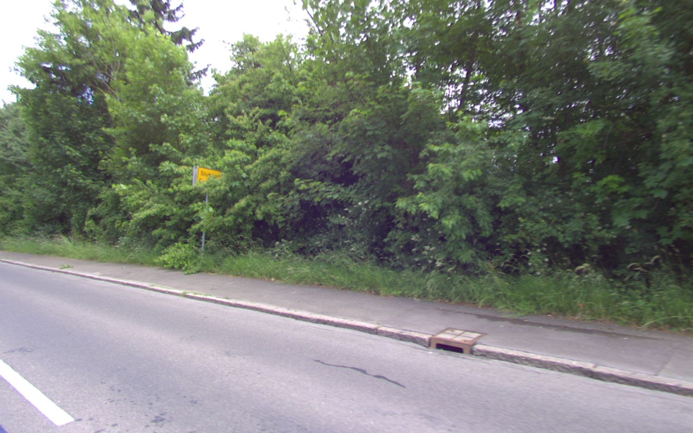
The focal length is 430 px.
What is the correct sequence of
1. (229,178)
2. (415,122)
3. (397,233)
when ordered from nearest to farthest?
(415,122) → (397,233) → (229,178)

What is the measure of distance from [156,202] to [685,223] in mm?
13305

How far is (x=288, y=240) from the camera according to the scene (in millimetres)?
11926

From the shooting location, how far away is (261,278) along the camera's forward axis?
1024cm

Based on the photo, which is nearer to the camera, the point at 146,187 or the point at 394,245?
the point at 394,245

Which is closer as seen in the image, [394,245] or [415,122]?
[415,122]

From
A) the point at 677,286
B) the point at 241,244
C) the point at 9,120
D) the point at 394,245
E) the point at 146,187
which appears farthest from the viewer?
the point at 9,120

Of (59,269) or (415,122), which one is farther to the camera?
(59,269)

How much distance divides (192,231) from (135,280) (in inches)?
121

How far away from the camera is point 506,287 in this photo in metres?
6.82

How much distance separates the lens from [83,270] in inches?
547

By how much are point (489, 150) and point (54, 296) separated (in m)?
9.19

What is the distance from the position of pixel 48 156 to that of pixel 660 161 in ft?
73.6

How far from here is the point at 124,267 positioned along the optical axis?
13.9 metres

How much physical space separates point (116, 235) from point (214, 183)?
8.65m

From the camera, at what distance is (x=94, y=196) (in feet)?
61.5

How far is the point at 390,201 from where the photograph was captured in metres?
9.45

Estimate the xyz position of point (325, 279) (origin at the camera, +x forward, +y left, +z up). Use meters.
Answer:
(8.95, 0.44, -1.28)

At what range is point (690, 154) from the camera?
606 cm

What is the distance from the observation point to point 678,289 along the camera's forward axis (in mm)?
5658

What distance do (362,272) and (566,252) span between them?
11.5ft

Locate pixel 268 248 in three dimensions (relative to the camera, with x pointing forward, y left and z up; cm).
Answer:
(1185, 217, -87)

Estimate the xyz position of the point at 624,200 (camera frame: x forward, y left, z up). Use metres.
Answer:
(6.58, -4.16, 0.24)
